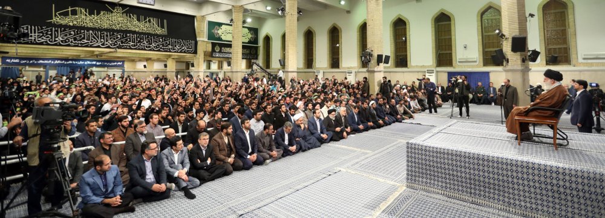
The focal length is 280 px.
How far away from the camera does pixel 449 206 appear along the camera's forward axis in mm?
2826

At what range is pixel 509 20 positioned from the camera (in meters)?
8.15

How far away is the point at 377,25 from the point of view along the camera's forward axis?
12.0 metres

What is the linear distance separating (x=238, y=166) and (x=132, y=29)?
13.9 m

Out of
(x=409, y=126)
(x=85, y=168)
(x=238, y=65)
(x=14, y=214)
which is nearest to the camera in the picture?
(x=14, y=214)

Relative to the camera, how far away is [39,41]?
11734 mm

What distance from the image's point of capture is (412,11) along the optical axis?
14617mm

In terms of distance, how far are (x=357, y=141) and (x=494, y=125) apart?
2481mm

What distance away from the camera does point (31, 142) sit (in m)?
2.90

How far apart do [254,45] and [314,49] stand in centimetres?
521

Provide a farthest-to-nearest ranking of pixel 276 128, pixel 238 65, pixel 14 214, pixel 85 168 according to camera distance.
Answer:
pixel 238 65
pixel 276 128
pixel 85 168
pixel 14 214

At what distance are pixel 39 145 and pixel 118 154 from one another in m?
0.80

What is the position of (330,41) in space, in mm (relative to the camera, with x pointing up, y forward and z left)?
(4311, 17922, -1798)

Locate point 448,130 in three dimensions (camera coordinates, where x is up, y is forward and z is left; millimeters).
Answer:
(-299, 3900, -2024)

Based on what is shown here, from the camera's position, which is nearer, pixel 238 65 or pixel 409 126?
pixel 409 126

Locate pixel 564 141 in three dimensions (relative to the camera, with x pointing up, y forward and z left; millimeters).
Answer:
(-371, 3211, -2996)

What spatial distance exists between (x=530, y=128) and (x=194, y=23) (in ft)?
56.3

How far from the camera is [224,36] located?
18531 mm

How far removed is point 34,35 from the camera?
1160cm

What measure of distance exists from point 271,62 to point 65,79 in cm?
1203

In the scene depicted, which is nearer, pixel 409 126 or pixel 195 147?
pixel 195 147

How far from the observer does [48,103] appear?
2861mm

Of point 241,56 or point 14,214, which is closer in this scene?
point 14,214
